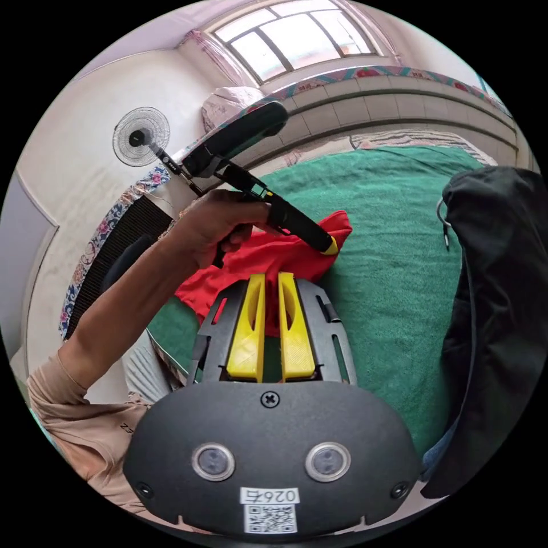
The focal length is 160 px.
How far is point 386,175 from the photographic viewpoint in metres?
0.375

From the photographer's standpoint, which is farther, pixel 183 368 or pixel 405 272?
pixel 183 368

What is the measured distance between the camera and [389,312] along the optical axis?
0.237m

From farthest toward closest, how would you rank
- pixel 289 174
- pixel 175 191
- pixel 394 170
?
1. pixel 175 191
2. pixel 289 174
3. pixel 394 170

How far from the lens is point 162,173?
4.520ft

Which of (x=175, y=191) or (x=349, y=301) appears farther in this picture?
(x=175, y=191)

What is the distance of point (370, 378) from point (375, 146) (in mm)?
820

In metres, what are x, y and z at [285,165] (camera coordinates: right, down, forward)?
(0.046, -0.599, 0.745)

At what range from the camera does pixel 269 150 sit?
1.305 metres

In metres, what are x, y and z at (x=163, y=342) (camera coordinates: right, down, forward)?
(-0.448, 0.259, 0.514)

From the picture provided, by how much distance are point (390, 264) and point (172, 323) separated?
0.728 meters

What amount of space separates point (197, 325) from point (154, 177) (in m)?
1.902

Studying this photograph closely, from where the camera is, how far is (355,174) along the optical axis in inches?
17.03

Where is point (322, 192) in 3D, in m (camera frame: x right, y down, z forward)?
(0.148, -0.274, 0.467)

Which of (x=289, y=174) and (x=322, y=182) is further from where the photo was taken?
(x=289, y=174)

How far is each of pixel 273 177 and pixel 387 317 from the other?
72.3 centimetres

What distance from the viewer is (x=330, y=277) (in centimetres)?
32.3

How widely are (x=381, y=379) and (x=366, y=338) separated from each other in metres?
0.075

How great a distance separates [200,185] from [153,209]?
2.446 ft

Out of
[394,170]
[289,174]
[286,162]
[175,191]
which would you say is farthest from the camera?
[175,191]

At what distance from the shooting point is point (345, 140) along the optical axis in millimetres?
606

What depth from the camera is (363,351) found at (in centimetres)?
22.8

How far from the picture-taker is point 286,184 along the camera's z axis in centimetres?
59.4
